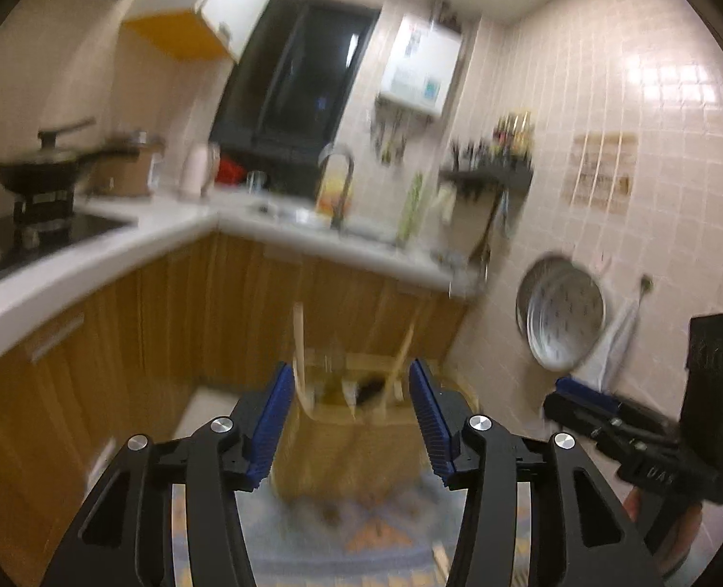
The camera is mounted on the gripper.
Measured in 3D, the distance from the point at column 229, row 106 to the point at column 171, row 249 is 119.2 centimeters.
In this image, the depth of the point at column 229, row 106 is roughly 131.7 centimeters.
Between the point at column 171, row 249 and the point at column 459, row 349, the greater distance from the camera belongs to the point at column 459, row 349.
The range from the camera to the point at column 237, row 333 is 111.3 centimeters.
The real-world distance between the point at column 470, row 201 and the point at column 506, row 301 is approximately 60.1 centimeters.
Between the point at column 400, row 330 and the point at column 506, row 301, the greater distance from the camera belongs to the point at column 400, row 330.
